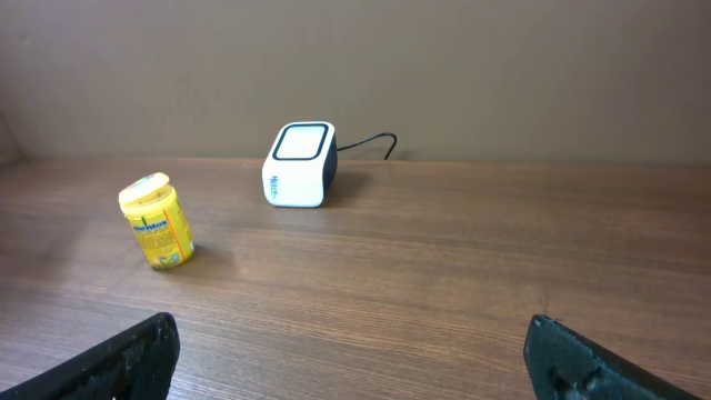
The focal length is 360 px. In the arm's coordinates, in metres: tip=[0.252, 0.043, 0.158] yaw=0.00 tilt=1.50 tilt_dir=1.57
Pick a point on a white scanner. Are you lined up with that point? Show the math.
White scanner: pixel (302, 159)
Where the gripper would land if it went straight down: below the image
Offset right in the image ≈ -0.081 m
Offset up in the image ≈ 0.402 m
Image right, in the arm's axes = (cos(yaw), sin(yaw)) = (cos(0.00), sin(0.00)) = (1.000, 0.000)
Image up, in the arm's axes = (-sin(yaw), cos(yaw)) = (0.000, 1.000)
Move = offset right × image right + offset up × image up = -0.081 × (1.000, 0.000) + 0.402 × (0.000, 1.000) = (-0.081, 0.402) m
Goal = tip + move = (0.252, 0.043) + (-0.081, 0.402) = (0.171, 0.445) m
Distance to move = √((-0.081)² + 0.402²) = 0.410 m
Lined up (within 0.02 m)? 0.410 ≥ 0.02, so no
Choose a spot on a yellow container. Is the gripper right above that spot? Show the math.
Yellow container: pixel (149, 201)
Where the gripper would land if it went straight down: below the image
Offset right in the image ≈ -0.226 m
Offset up in the image ≈ 0.266 m
Image right, in the arm's axes = (cos(yaw), sin(yaw)) = (cos(0.00), sin(0.00)) = (1.000, 0.000)
Image up, in the arm's axes = (-sin(yaw), cos(yaw)) = (0.000, 1.000)
Move = offset right × image right + offset up × image up = -0.226 × (1.000, 0.000) + 0.266 × (0.000, 1.000) = (-0.226, 0.266) m
Goal = tip + move = (0.252, 0.043) + (-0.226, 0.266) = (0.026, 0.309) m
Distance to move = √((-0.226)² + 0.266²) = 0.349 m
Lined up (within 0.02 m)? 0.349 ≥ 0.02, so no
